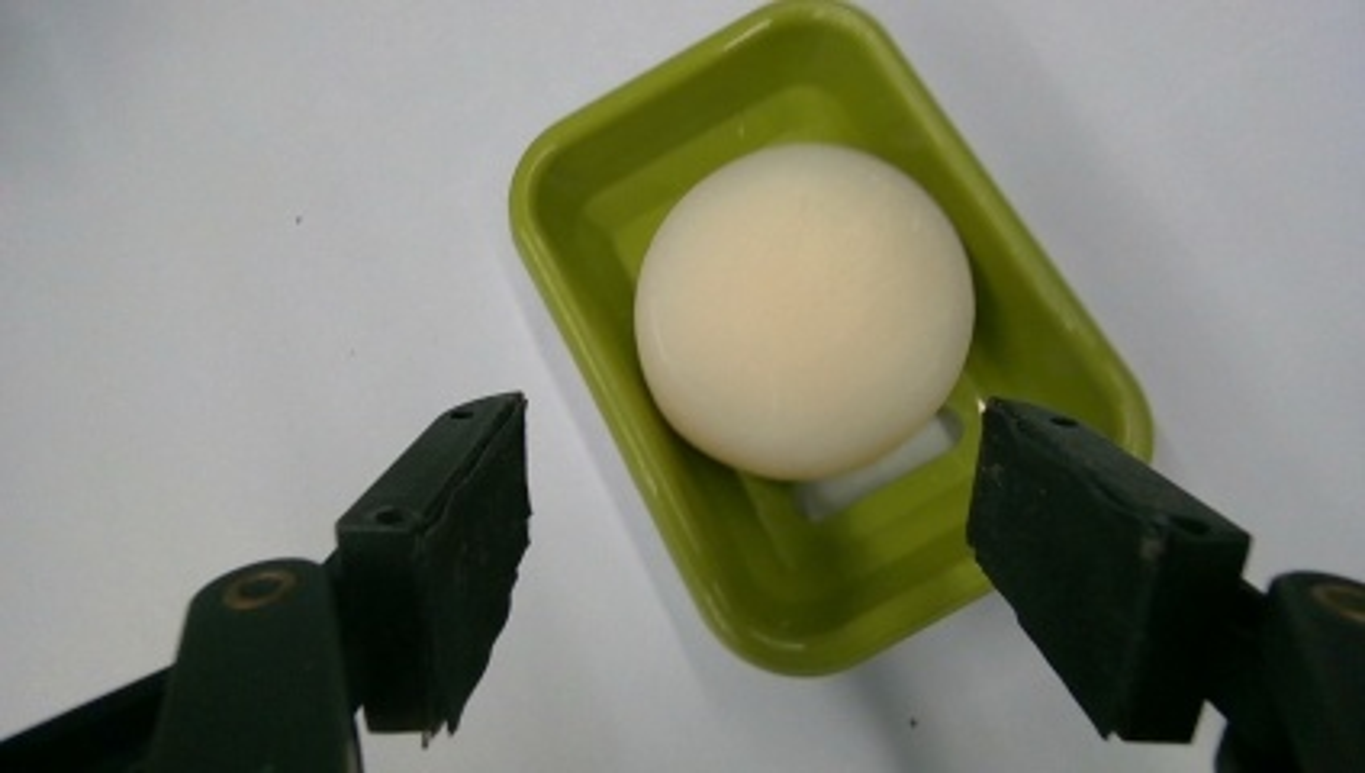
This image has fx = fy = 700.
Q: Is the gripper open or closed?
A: The gripper is open.
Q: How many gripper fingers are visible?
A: Two gripper fingers.
Q: Give me the range from the camera to the thing near x=800, y=307.
A: 12.9 centimetres
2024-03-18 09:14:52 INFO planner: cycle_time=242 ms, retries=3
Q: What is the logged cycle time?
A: 242 ms
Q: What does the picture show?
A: A smooth, round, off-white object sits in a green rectangular tray on a white surface, with two dark gripper fingers in the foreground.
Q: Please work out how wide the thing near x=800, y=307 is.
A: 6.5 centimetres
Q: How far does the dish near x=645, y=178 lie from the point of view of this shot?
A: 17.1 centimetres
